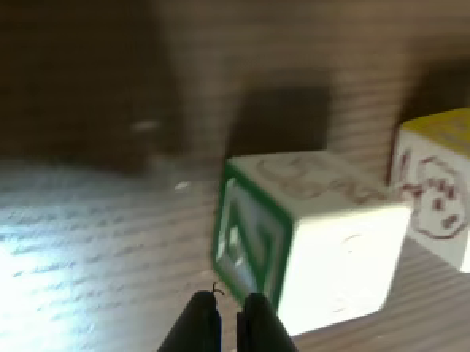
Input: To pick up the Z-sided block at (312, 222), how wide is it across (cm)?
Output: Roughly 4 centimeters.
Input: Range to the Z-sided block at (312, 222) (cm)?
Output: I'd say 10 centimeters.
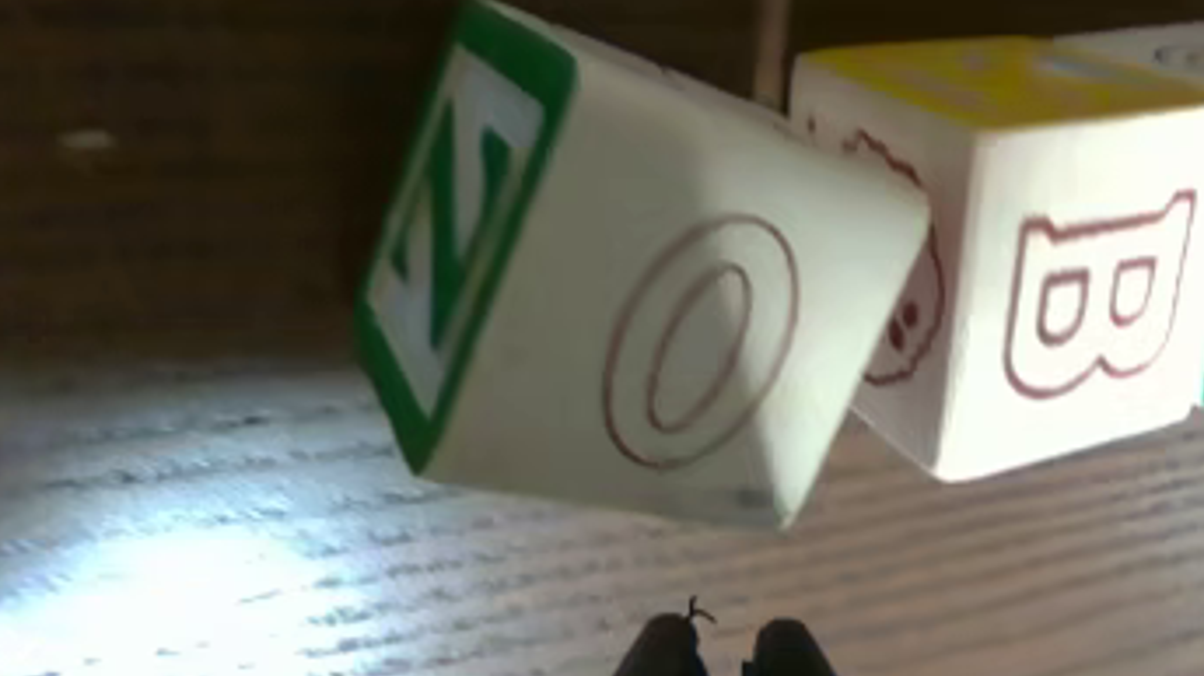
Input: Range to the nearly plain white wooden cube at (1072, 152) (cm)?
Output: I'd say 9 centimeters.
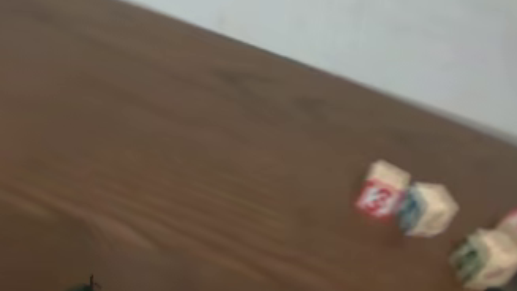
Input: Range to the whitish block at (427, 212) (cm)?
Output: I'd say 40 centimeters.
